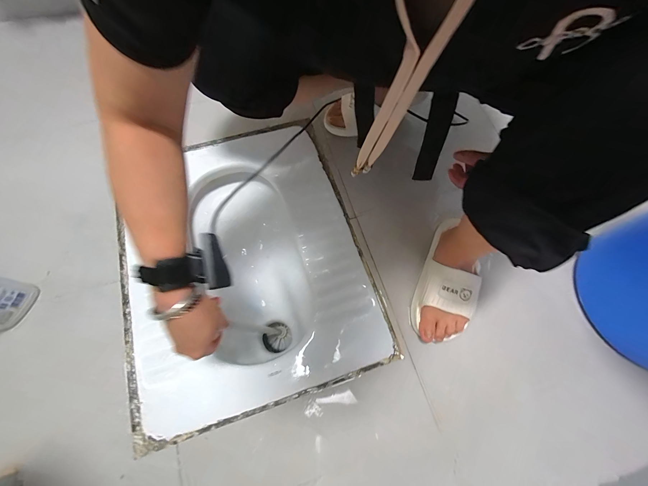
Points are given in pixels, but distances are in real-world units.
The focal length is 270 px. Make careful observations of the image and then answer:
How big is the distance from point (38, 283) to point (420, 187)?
29.07 inches

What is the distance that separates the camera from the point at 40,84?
0.724 meters

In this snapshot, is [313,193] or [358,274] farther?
[313,193]

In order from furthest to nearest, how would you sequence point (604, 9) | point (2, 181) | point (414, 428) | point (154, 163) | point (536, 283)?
point (2, 181) → point (536, 283) → point (414, 428) → point (154, 163) → point (604, 9)

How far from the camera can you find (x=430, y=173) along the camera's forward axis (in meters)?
0.447

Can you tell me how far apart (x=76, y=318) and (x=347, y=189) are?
21.86 inches

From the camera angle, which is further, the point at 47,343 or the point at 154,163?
the point at 47,343

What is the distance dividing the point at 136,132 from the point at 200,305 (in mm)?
193

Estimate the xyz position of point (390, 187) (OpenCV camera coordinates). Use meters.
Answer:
(0.143, -0.118, 0.584)

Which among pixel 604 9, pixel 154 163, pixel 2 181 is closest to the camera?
pixel 604 9

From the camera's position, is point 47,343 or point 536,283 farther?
point 536,283

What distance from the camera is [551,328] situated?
517 mm

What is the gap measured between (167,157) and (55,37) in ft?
2.882

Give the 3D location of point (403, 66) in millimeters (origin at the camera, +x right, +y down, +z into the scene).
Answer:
(60, -131, 204)

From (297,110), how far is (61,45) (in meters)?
0.727

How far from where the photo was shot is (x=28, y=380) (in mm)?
430

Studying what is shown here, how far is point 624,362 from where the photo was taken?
48.5cm

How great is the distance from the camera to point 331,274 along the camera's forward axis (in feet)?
1.755

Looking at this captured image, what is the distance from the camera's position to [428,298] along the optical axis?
47.6 cm

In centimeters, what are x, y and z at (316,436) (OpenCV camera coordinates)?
(-1.2, 31.8, 45.1)

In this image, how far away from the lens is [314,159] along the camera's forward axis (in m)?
0.620

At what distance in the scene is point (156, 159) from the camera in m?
0.273

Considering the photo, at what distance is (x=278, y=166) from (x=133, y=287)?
0.370m
